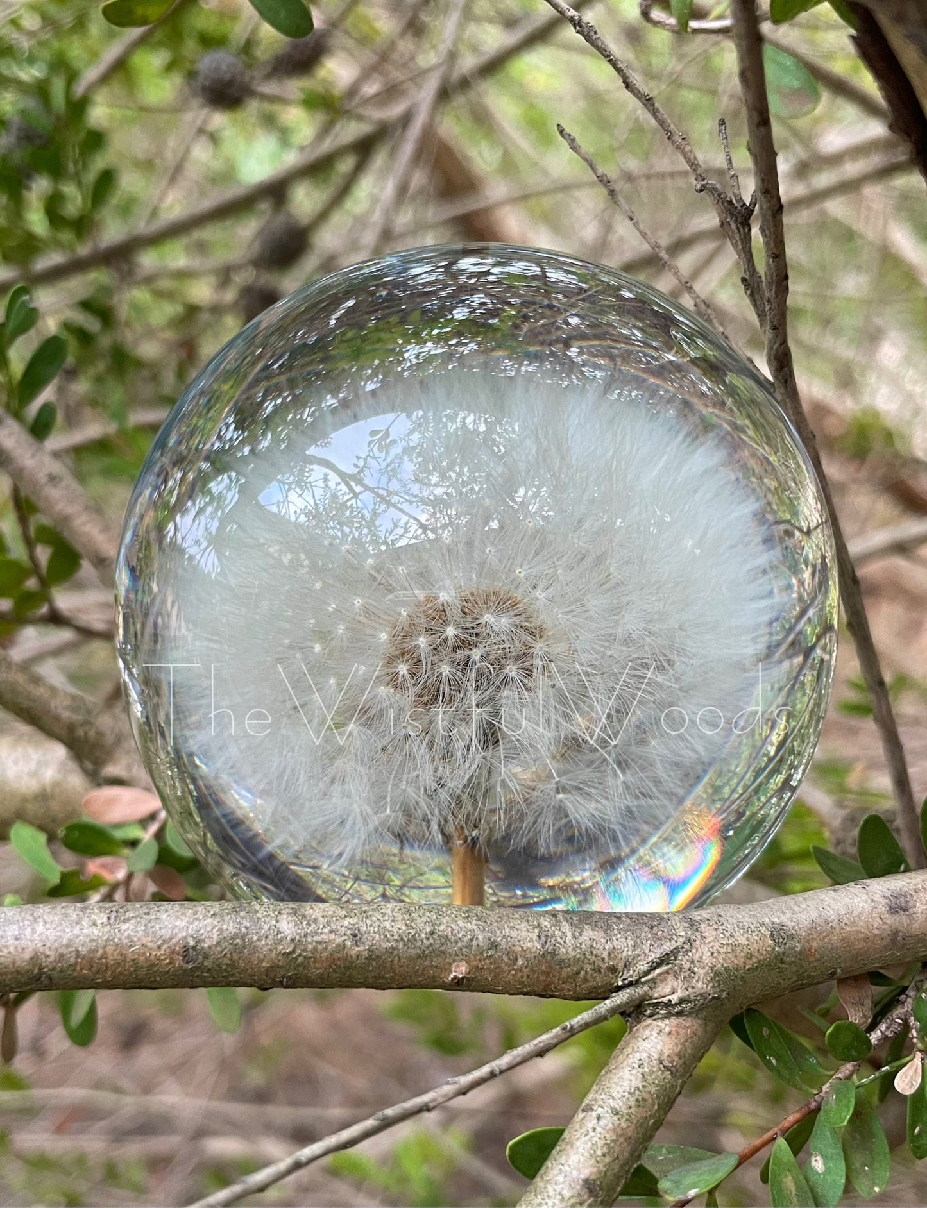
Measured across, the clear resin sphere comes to 6.9 cm.
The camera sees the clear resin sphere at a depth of 16.6 cm.
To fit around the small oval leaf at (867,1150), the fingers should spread 0.4 cm.
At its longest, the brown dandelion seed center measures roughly 1.6 cm.
